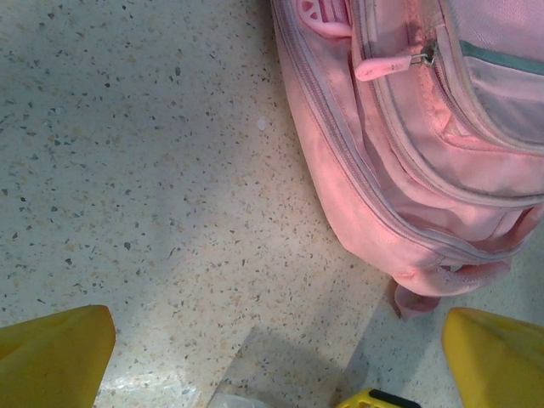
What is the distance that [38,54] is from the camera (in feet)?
0.51

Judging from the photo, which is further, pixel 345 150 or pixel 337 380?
pixel 337 380

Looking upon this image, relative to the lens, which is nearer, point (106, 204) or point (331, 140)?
point (106, 204)

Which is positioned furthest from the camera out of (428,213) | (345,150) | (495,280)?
(495,280)

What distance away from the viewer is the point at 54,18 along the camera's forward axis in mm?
161

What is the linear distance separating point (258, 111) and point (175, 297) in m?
0.13

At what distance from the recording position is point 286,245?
0.24 metres

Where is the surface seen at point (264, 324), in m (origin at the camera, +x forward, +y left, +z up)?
(0.225, 0.005, -0.082)

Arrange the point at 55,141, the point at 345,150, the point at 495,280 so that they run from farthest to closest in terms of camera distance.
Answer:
the point at 495,280 > the point at 345,150 > the point at 55,141

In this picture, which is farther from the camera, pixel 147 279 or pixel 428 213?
pixel 428 213

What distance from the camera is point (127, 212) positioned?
177 millimetres

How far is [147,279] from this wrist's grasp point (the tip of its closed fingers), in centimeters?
11.3

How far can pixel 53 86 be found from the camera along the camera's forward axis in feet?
0.52

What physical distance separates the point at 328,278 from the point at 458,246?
9.6 centimetres

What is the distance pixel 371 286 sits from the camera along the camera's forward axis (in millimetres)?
289

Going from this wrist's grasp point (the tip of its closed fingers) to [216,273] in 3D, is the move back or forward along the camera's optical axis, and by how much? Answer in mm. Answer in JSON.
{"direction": "forward", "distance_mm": 113}

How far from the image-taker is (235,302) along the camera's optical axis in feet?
0.70

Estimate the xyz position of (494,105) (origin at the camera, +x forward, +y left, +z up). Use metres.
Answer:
(0.187, -0.127, 0.056)

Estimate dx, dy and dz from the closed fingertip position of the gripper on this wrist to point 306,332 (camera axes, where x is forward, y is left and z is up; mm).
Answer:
(152, -24, -62)

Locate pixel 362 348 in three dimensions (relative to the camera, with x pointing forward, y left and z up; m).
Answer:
(0.280, -0.077, -0.124)

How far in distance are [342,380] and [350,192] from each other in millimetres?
160

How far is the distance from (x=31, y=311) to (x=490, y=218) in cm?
29.7

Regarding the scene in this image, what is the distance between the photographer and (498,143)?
0.616 ft

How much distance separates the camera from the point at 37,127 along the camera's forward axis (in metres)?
0.16

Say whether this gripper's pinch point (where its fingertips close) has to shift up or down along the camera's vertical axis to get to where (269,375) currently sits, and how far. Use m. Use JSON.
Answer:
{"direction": "down", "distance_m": 0.083}

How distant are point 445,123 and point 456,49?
4.2 cm

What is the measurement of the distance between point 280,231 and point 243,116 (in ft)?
0.27
